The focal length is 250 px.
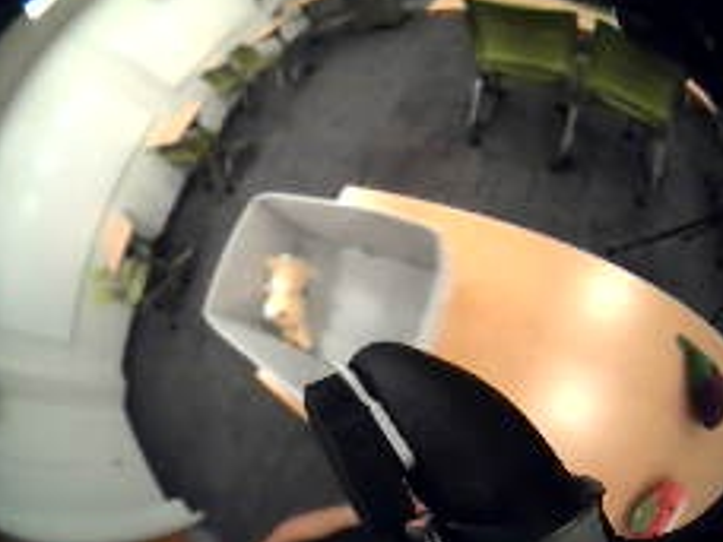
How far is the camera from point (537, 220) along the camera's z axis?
1121 mm

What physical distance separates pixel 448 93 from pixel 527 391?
197.9 centimetres

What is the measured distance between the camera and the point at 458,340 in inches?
15.26

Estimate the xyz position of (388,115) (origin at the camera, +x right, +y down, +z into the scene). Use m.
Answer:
(0.244, -1.185, 1.694)

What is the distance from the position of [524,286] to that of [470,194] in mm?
1077

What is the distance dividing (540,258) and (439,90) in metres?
1.86

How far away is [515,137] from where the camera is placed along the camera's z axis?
50.33 inches

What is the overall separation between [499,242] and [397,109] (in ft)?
5.72

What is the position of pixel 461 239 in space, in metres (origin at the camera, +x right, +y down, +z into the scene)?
(0.181, -0.056, 0.434)

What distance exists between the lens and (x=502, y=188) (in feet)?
4.05

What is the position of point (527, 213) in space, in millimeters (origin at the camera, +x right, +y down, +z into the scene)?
(874, -284, 1148)

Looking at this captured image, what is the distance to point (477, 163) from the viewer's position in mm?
1326

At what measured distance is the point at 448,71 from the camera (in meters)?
1.62

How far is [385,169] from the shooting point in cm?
154.4

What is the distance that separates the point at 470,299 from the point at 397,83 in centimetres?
214.8

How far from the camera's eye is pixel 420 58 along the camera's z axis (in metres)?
1.79

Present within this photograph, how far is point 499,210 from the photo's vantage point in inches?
47.64

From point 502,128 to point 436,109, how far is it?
0.50m
